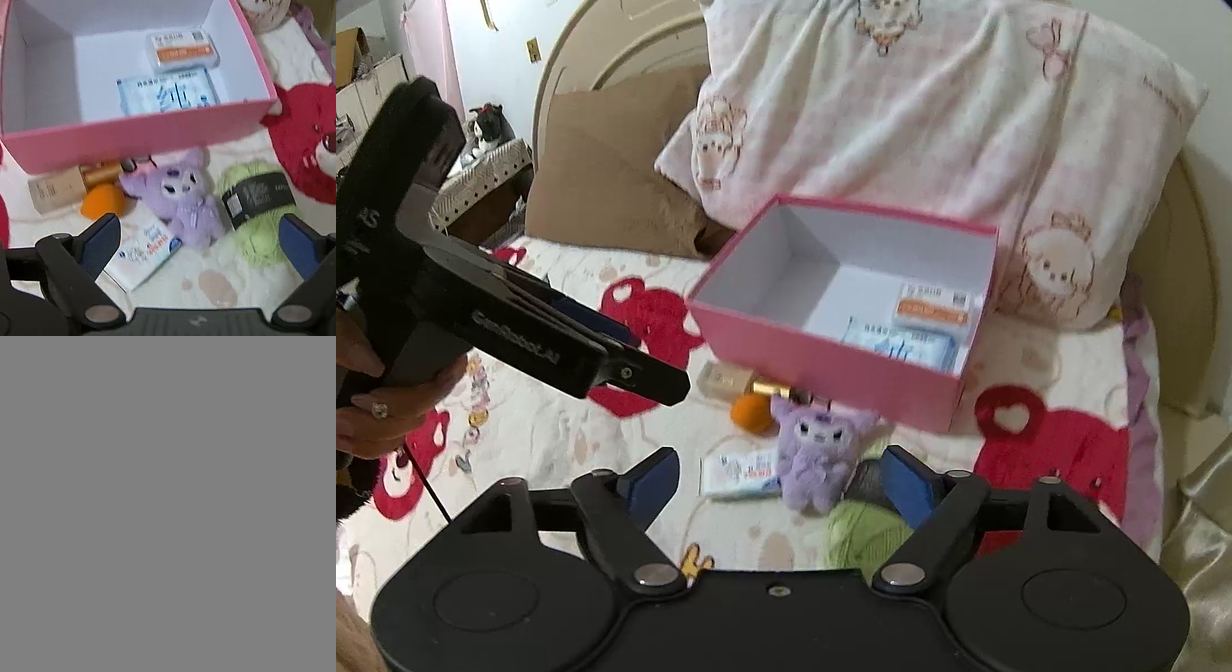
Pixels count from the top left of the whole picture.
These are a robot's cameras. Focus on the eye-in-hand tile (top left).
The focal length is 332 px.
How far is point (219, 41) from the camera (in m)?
0.424
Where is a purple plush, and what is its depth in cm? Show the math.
Pixel: (182, 199)
Edge pixels: (161, 165), (189, 246)
Size in the image = sqrt((189 - 161)**2 + (246 - 165)**2) = 86 px
True size ~ 8.9 cm
Distance from the camera = focal length * true size / size in the image = 332 * 8.9 / 86 = 34.4 cm
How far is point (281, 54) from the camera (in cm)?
48.3
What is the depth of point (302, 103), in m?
0.454
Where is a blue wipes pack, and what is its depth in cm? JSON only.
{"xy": [167, 96], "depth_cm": 39.2}
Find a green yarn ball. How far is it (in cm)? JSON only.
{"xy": [254, 214], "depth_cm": 31.5}
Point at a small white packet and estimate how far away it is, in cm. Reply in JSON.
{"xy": [147, 256], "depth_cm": 31.1}
